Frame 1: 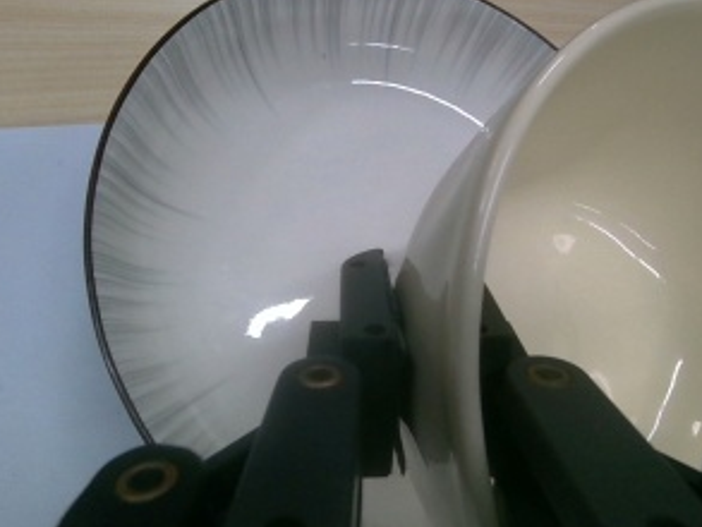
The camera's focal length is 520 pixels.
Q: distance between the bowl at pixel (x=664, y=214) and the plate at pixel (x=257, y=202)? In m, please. 0.102 metres.
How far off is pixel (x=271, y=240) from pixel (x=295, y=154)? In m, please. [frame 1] 0.028 metres.
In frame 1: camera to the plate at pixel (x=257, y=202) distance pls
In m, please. 0.148 metres.
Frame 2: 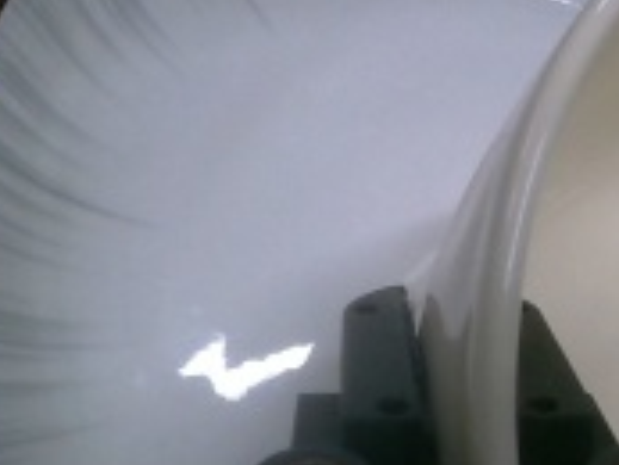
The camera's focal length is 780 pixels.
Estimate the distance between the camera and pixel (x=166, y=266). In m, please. 0.119 metres.
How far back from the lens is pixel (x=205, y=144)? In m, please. 0.126 metres.
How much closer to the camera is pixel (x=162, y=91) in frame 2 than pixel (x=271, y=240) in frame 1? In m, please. 0.024 metres.
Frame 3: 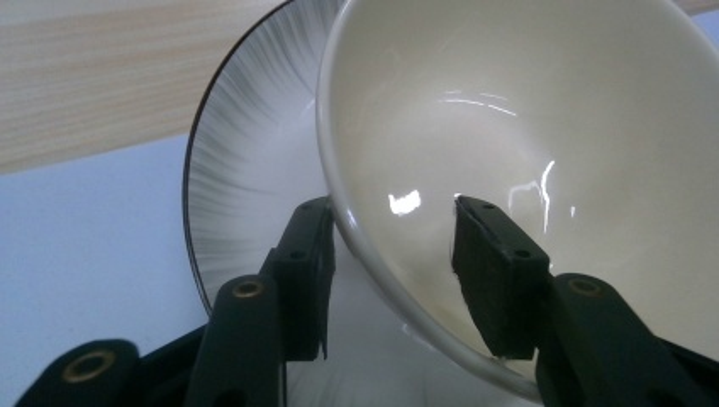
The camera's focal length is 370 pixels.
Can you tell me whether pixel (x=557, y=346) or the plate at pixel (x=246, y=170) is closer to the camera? Pixel (x=557, y=346).
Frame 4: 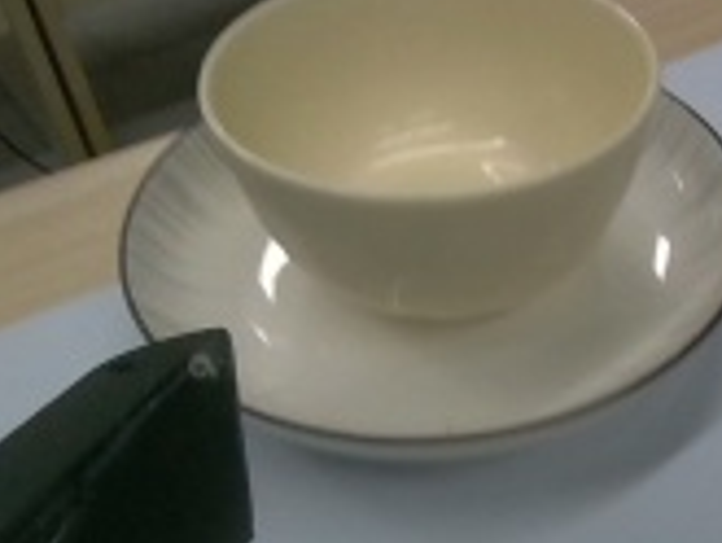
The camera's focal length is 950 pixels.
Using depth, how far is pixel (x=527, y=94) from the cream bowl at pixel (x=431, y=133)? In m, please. 0.039 metres.
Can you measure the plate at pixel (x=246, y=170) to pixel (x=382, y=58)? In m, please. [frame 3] 0.057 metres.
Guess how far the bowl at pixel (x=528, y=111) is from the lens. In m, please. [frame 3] 0.145 metres.
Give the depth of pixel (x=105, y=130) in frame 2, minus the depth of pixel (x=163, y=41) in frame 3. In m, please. -0.056 metres.
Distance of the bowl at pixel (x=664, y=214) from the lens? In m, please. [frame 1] 0.115 metres.
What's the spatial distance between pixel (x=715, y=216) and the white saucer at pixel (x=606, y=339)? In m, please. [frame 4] 0.050 metres.
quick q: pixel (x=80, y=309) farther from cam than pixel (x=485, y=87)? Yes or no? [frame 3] No.
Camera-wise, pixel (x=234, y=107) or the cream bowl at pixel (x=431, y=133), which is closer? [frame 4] Pixel (x=234, y=107).
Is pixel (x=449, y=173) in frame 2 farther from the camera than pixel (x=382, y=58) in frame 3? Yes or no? Yes.
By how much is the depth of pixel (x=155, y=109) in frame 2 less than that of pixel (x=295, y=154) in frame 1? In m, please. 0.034 metres.
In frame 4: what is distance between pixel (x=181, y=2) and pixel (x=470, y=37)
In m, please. 1.457 metres.
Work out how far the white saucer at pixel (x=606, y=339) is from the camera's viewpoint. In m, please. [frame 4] 0.259 metres.
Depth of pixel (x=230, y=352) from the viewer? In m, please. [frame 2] 0.118 metres.
